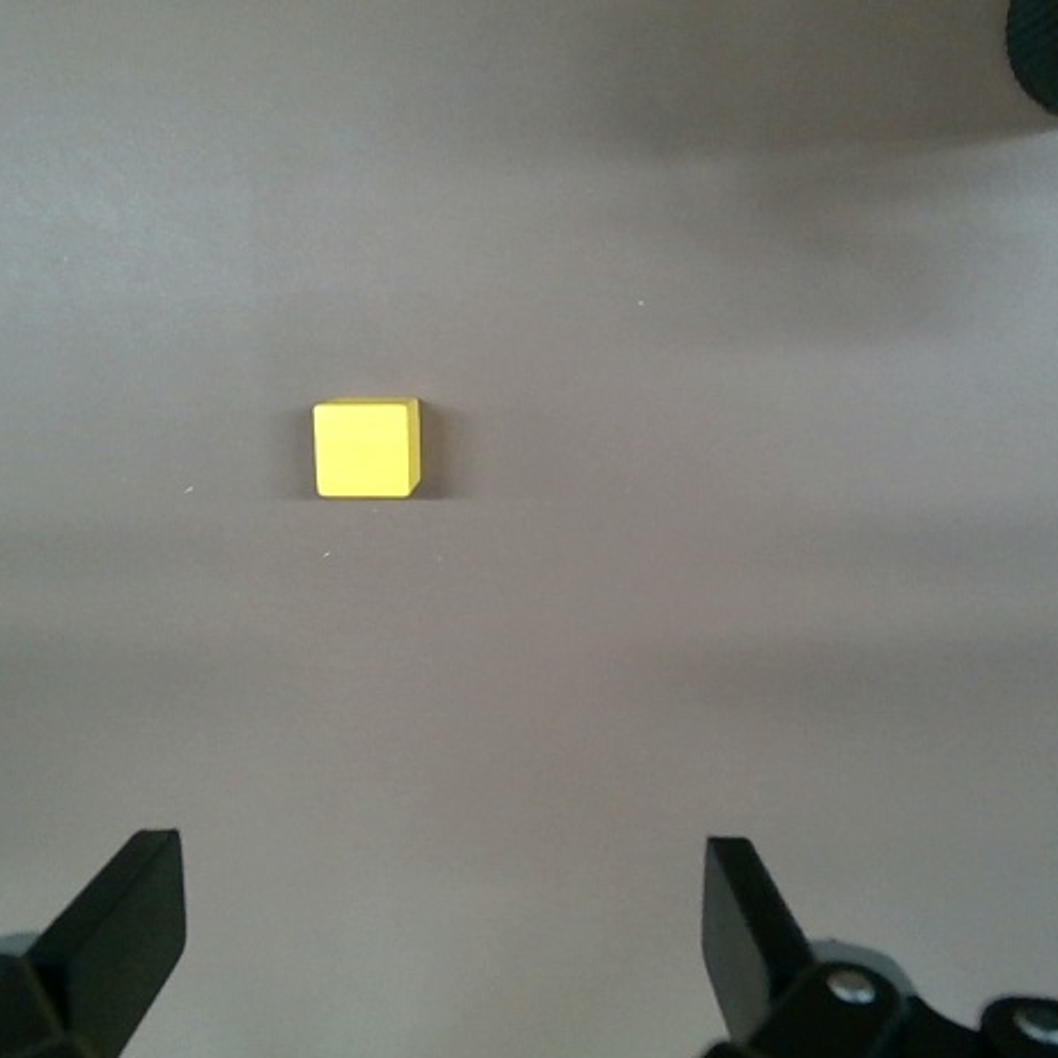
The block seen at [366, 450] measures 5.9 centimeters across.
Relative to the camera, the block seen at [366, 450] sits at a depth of 47.1 centimeters.
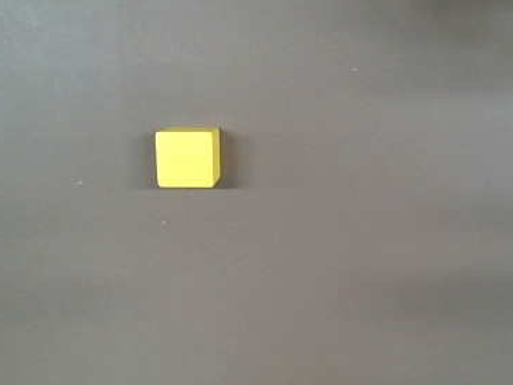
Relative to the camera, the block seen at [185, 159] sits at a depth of 47.0 centimeters.
